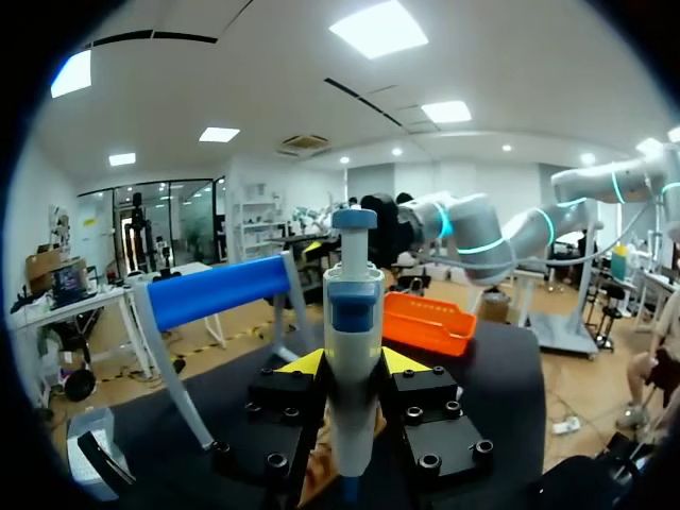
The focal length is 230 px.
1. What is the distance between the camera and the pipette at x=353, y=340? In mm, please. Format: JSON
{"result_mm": 85}
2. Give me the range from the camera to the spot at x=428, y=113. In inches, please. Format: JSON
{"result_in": 97.1}
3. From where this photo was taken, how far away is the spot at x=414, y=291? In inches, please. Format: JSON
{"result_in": 79.3}
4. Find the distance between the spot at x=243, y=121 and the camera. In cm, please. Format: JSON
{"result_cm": 256.7}
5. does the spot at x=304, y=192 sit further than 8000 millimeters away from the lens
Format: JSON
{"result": false}
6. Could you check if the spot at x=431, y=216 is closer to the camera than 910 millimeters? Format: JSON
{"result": true}
